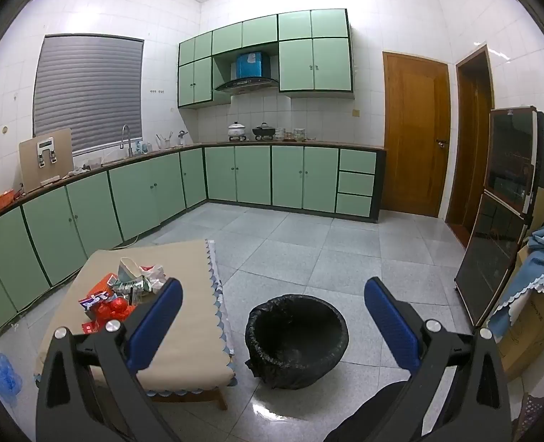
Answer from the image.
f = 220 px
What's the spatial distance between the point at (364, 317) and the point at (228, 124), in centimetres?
288.8 cm
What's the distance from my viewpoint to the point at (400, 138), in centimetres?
216.5 cm
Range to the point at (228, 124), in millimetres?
2889 mm
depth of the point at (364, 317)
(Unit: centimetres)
103.2 cm
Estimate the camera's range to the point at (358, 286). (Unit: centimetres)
128.6 cm
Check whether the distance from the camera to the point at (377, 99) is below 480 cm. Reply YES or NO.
YES
